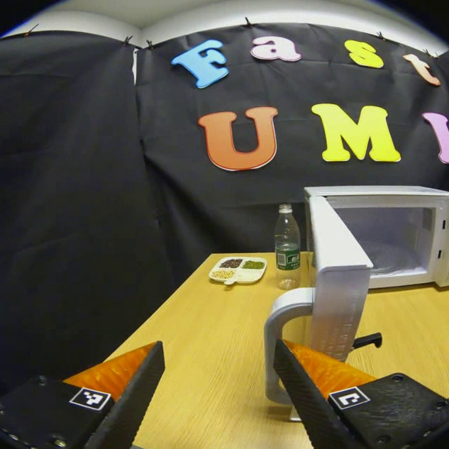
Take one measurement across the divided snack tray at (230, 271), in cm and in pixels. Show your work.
Physical size ≈ 15.1 cm
Edges: (211, 270), (265, 270)
Size in the image = 265 - 211 = 54 px
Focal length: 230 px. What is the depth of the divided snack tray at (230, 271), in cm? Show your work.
Distance from the camera = focal length * physical size / size in the image = 230 * 15.1 / 54 = 64.3 cm
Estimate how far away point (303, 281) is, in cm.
52.2
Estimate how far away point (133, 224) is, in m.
0.78
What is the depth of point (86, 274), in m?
0.67
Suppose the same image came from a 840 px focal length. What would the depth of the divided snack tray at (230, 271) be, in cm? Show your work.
Distance from the camera = focal length * physical size / size in the image = 840 * 15.1 / 54 = 234.9 cm
